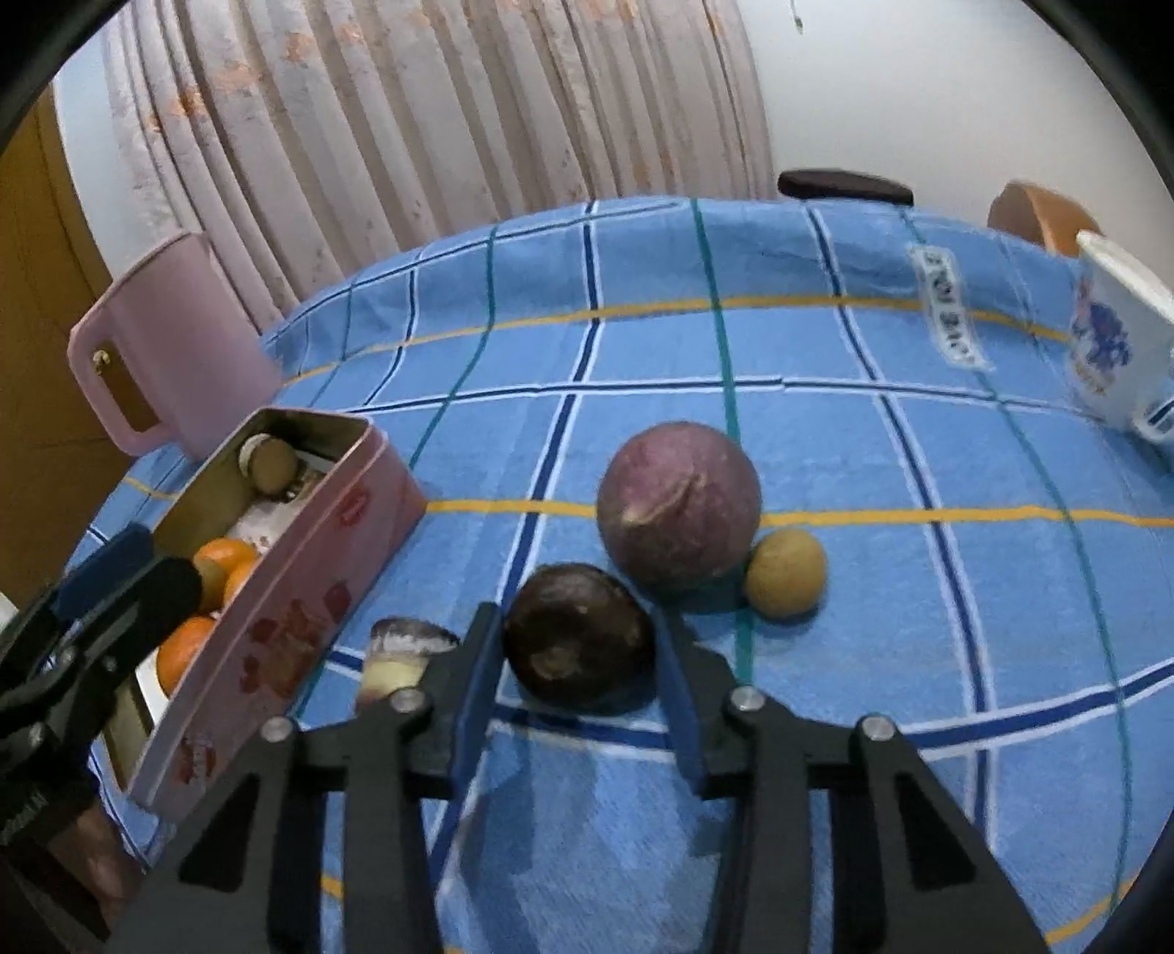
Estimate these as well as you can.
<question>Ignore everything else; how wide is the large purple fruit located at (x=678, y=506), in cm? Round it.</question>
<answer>About 5 centimeters.</answer>
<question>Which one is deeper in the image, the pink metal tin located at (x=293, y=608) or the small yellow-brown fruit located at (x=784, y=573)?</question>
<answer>The pink metal tin.</answer>
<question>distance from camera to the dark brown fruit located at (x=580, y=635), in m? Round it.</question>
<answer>About 0.11 meters.</answer>
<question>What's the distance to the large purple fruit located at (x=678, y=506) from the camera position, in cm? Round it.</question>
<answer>About 11 centimeters.</answer>
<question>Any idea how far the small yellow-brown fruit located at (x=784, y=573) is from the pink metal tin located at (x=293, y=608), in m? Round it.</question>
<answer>About 0.17 meters.</answer>
